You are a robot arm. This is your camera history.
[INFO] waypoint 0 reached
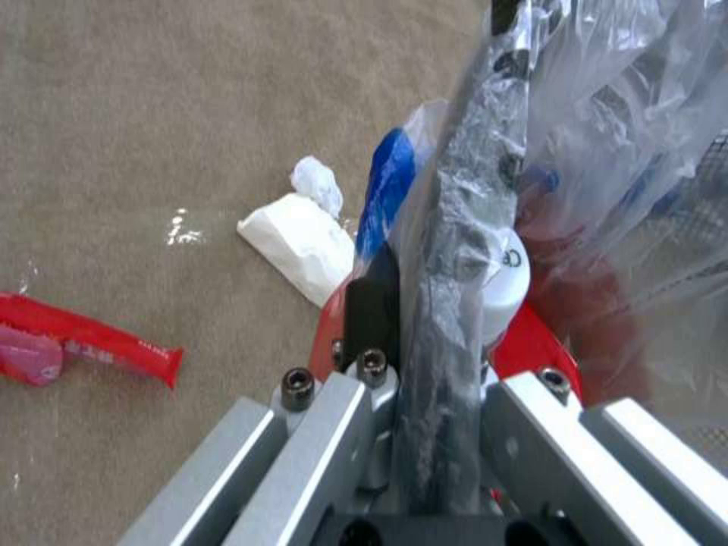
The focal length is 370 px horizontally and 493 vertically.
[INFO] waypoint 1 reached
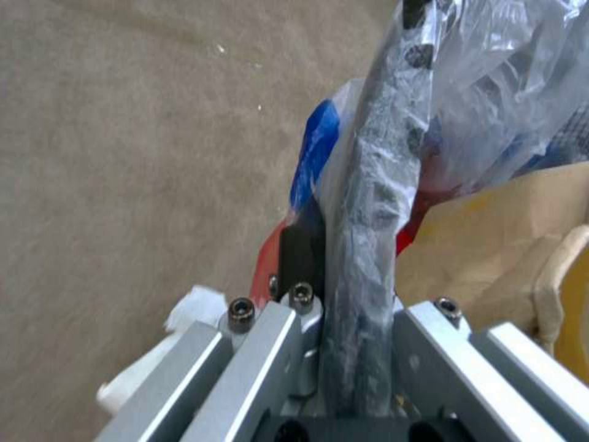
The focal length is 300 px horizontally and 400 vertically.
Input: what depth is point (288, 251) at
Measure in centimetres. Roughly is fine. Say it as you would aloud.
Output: Twelve centimetres
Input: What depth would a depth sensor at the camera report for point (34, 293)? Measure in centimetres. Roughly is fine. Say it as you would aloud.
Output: Thirty-nine centimetres
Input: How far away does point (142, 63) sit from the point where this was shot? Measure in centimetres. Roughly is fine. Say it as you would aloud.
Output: Sixty-three centimetres
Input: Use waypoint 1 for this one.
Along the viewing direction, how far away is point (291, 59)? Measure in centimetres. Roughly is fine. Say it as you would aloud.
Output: Ninety centimetres
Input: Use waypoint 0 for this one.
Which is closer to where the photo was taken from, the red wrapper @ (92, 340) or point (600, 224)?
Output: Point (600, 224)
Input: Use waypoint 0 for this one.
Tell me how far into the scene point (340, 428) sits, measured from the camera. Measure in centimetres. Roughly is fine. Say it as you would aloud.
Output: Eight centimetres
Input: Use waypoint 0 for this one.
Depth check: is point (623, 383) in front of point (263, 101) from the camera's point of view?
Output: Yes
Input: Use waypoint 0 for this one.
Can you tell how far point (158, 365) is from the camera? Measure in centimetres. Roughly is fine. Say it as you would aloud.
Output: Thirty-nine centimetres
